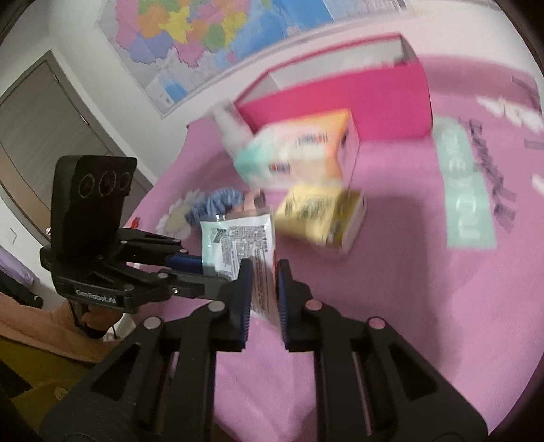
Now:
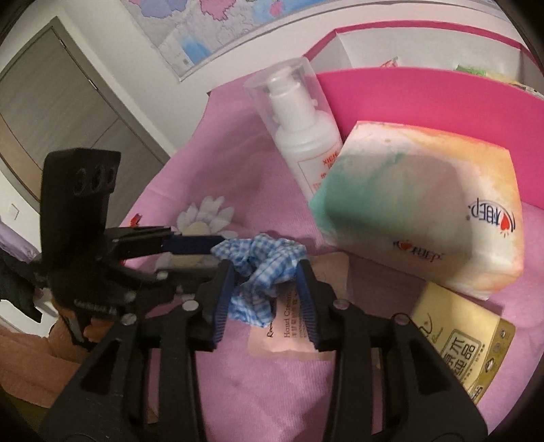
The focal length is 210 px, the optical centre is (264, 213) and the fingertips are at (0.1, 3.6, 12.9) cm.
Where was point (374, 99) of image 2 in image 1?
[279, 108]
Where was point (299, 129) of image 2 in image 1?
[230, 133]
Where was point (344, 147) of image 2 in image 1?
[253, 138]
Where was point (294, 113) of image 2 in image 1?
[226, 126]
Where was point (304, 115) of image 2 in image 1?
[231, 126]
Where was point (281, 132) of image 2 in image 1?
[222, 137]
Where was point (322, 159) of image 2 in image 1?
[243, 146]
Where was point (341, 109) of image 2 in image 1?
[255, 120]
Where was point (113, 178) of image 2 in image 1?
[127, 183]
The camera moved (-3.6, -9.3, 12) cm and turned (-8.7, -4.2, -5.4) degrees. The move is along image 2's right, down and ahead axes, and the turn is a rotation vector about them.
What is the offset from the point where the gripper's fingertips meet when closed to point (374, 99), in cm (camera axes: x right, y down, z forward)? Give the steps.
Match in image 1: (279, 108)
Lens distortion: too large to triangulate
Depth by eye ≈ 11.3 cm
Right of the camera ≈ 7.5 cm
Down from the camera ≈ -7.8 cm
Offset = (right, down, depth) - fingertips = (7.5, -7.8, 11.3) - (0.1, 3.6, 12.9) = (7.4, -11.4, -1.6) cm
Between the fingers? no
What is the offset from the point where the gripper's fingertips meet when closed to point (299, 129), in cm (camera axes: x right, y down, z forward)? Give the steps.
Match in image 1: (230, 133)
Lens distortion: too large to triangulate
Depth by eye ≈ 11.9 cm
Right of the camera ≈ 2.1 cm
Down from the camera ≈ -5.1 cm
Offset = (right, down, depth) - fingertips = (2.1, -5.1, 11.9) - (0.1, 3.6, 12.9) = (2.0, -8.7, -1.0) cm
Between the fingers? no
